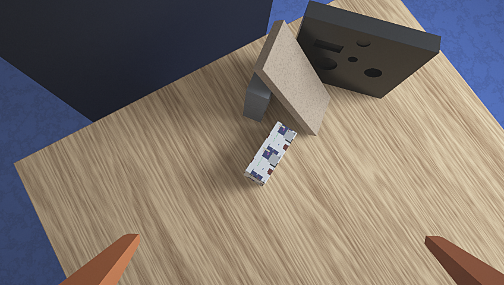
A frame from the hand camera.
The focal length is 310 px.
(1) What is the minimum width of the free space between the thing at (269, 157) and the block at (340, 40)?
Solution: About 12 cm.
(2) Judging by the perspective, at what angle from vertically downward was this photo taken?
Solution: About 14°.
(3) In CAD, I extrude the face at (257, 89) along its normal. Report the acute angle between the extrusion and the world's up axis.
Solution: About 0°.
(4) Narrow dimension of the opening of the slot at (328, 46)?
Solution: About 2 cm.
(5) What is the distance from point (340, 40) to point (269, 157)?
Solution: About 22 cm.
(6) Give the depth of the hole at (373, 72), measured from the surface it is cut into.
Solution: About 1 cm.
